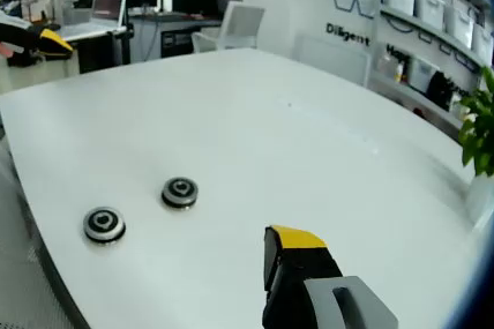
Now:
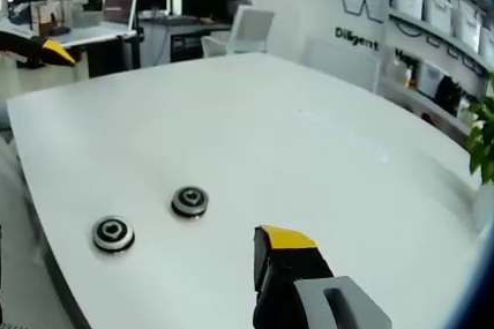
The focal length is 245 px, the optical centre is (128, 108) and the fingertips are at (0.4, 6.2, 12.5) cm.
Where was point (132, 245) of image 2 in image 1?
[123, 235]
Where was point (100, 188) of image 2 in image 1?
[91, 181]
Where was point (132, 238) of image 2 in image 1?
[123, 228]
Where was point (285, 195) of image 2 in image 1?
[275, 187]
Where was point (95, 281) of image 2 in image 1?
[88, 272]
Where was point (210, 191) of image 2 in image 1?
[200, 181]
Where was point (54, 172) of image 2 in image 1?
[46, 167]
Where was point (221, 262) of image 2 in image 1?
[212, 251]
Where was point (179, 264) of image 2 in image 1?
[170, 254]
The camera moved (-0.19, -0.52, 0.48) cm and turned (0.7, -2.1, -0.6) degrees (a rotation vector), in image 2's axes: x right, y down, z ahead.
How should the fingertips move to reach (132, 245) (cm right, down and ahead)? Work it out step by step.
In image 1: (123, 235)
Lens distortion: too large to triangulate
Depth by eye ≈ 22.7 cm
Right of the camera ≈ 0.4 cm
Down from the camera ≈ 14.3 cm
Offset = (right, down, depth) − fingertips = (0.4, 14.3, 22.7) − (0.4, 6.2, 12.5) = (0.0, 8.1, 10.2) cm
Between the fingers? no
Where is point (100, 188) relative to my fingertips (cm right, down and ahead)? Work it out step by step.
In image 1: (91, 181)
Lens distortion: small
Without the rotation = (91, 181) rotated by (-0.7, 2.1, 0.6) degrees = (99, 184)
Shift in y = 184 − 188 = -4 px, too small to triangulate
Depth by eye ≈ 30.7 cm
Right of the camera ≈ -3.6 cm
Down from the camera ≈ 10.5 cm
Offset = (right, down, depth) − fingertips = (-3.6, 10.5, 30.7) − (0.4, 6.2, 12.5) = (-4.0, 4.3, 18.2) cm
Between the fingers? no
